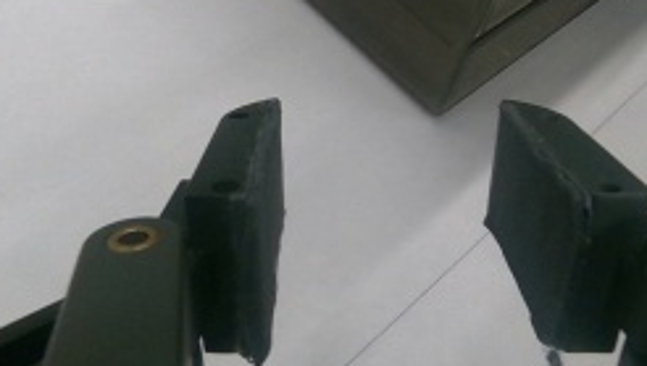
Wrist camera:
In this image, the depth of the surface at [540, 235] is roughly 95 mm.
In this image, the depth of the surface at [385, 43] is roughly 210 mm.
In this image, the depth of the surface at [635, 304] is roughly 81 mm.
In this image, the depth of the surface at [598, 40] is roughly 245 mm.
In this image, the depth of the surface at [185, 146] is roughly 197 mm.
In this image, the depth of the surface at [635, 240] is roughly 80 mm.
